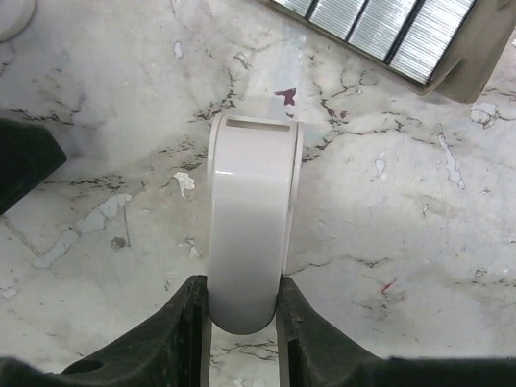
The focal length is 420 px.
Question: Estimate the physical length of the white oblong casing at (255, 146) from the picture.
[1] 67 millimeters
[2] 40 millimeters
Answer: [1] 67 millimeters

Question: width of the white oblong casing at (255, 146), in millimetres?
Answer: 22 millimeters

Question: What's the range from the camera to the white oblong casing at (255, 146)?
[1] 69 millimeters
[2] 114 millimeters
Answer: [2] 114 millimeters

